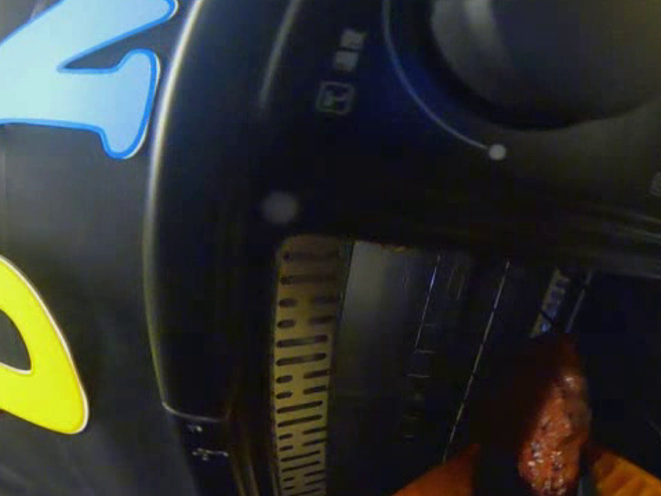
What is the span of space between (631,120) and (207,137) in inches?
2.59

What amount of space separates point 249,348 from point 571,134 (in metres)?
0.066

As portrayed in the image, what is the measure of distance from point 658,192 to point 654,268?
0.85 inches

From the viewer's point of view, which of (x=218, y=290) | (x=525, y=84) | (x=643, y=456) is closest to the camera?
(x=525, y=84)

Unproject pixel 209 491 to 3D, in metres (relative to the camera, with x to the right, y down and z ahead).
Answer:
(-0.035, 0.060, 0.087)

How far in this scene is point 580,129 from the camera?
0.191ft

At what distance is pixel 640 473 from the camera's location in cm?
8.3

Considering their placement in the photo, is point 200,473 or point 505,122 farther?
point 200,473

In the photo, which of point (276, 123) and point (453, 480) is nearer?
point (276, 123)

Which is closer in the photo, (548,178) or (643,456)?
(548,178)

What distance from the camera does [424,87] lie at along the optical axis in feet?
0.185

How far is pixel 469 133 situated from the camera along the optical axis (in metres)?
0.059

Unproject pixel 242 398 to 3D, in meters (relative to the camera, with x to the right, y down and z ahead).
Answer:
(-0.019, 0.030, 0.078)

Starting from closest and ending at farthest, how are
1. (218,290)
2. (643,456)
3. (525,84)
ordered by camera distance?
(525,84)
(218,290)
(643,456)

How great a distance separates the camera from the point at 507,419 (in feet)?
0.381

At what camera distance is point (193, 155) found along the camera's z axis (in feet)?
0.196

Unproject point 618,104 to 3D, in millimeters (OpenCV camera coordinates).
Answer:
(37, -23, 48)

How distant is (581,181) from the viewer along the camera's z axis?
0.063 meters

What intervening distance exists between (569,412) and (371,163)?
0.093 meters

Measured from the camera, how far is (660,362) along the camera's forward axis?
0.318 feet

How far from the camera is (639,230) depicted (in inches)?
2.68

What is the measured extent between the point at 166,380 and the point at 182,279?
22 millimetres
